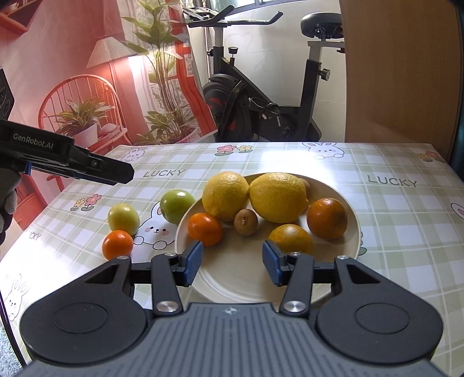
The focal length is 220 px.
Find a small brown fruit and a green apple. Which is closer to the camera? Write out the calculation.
Small brown fruit: pixel (246, 222), depth ≈ 22.0 cm
Green apple: pixel (175, 204), depth ≈ 25.3 cm
Compare the depths: 22.0 < 25.3
Closer: small brown fruit
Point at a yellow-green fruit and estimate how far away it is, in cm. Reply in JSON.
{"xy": [123, 218], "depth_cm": 25.1}
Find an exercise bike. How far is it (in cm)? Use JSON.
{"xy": [261, 101], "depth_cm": 86.2}
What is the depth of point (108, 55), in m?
0.702
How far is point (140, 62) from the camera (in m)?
0.843
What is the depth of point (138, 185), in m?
0.380
